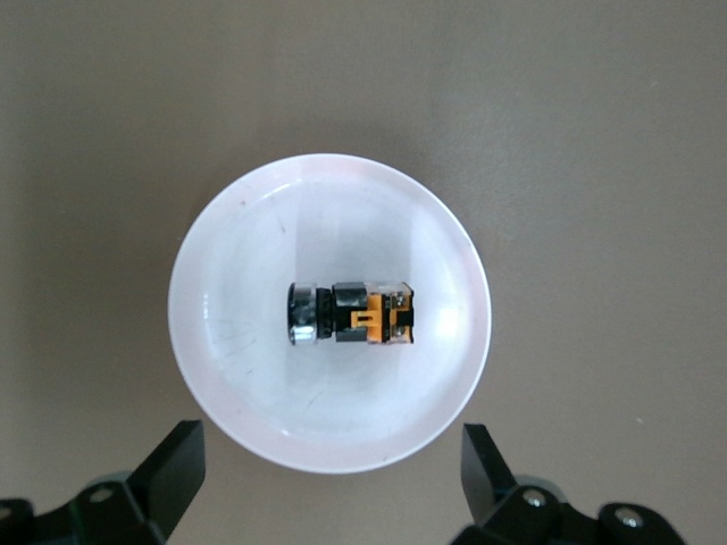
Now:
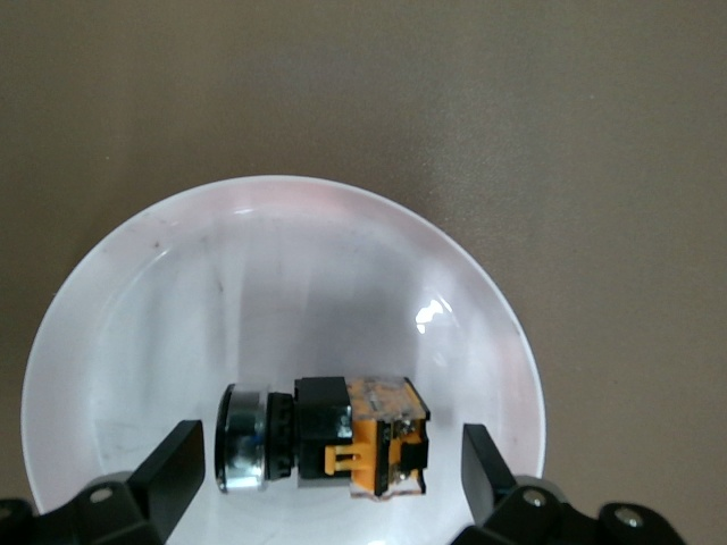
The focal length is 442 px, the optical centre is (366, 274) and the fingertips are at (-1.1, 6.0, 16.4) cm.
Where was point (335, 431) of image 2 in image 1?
[356, 303]
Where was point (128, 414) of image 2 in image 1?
[227, 314]
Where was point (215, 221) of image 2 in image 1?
[278, 186]
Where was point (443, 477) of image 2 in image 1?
[426, 342]
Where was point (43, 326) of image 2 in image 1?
[178, 260]
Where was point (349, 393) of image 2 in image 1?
[366, 287]
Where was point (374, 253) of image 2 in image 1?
[380, 202]
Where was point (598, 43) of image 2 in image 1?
[526, 59]
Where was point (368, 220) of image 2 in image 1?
[375, 181]
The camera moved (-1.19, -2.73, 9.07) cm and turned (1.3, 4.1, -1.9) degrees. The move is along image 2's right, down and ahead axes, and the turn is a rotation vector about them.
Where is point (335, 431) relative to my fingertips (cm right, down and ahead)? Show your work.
Same point in image 1: (356, 303)
Lens distortion: small
Corrected for the turn = (356, 303) rotated by (-1.3, -4.1, 1.9) degrees = (323, 312)
Disparity in y = 312 - 431 = -119 px
Pixels from centre = 312 - 274 = 38 px
Depth = (focal length · move down - pixels from centre · move ahead) / disparity = (442 · (-2.73) - 38 · 9.07) / (-119) = (-1206.66 - 344.66) / (-119) = -1551.32 / (-119) = 13.0 cm
Right of the camera = (x - centre x) · depth / focal length = (335 - 366) · 13.0 / 442 = -0.9 cm
Down from the camera = (y - centre y) · depth / focal length = (431 - 274) · 13.0 / 442 = 4.6 cm
From the fingertips = (right, down, depth) - fingertips = (-0.9, 4.6, 13.0) - (-1.1, 6.0, 16.4) = (0.2, -1.4, -3.4) cm
Between the fingers? maybe
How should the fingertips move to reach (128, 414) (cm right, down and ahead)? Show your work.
Same point in image 1: (227, 314)
Lens distortion: small
Corrected for the turn = (227, 314) rotated by (-1.3, -4.1, 1.9) degrees = (190, 320)
Disparity in y = 320 - 414 = -94 px
Pixels from centre = 320 - 274 = 46 px
Depth = (focal length · move down - pixels from centre · move ahead) / disparity = (442 · (-2.73) - 46 · 9.07) / (-94) = (-1206.66 - 417.22) / (-94) = -1623.88 / (-94) = 17.3 cm
Right of the camera = (x - centre x) · depth / focal length = (128 - 366) · 17.3 / 442 = -9.3 cm
Down from the camera = (y - centre y) · depth / focal length = (414 - 274) · 17.3 / 442 = 5.5 cm
From the fingertips = (right, down, depth) - fingertips = (-9.3, 5.5, 17.3) - (-1.1, 6.0, 16.4) = (-8.2, -0.5, 0.9) cm
Between the fingers? no
